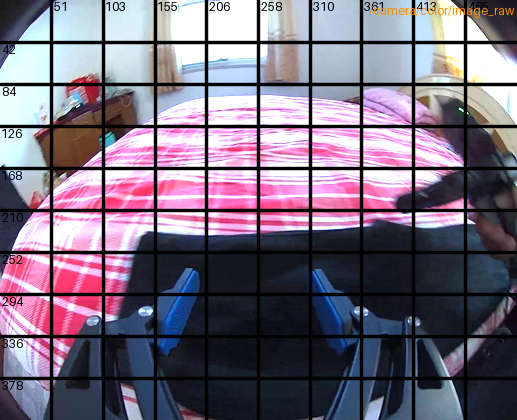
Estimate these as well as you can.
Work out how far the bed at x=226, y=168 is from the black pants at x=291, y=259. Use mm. 199 mm.
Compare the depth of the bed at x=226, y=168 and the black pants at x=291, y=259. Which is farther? The bed.
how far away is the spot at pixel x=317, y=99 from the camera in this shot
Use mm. 1189 mm.
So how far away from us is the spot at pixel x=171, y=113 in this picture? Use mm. 792 mm.
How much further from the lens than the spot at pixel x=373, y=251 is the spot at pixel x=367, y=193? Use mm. 99 mm.
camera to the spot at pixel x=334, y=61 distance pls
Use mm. 1614 mm.
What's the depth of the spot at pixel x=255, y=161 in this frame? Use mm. 325 mm.
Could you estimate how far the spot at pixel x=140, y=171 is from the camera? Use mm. 292 mm.
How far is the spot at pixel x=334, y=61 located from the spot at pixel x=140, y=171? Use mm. 2512 mm.
